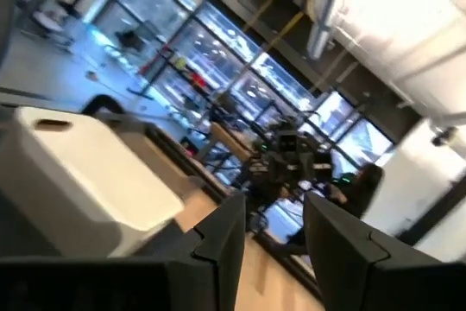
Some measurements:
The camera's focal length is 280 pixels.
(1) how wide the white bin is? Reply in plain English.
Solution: That'd be about 0.182 m.
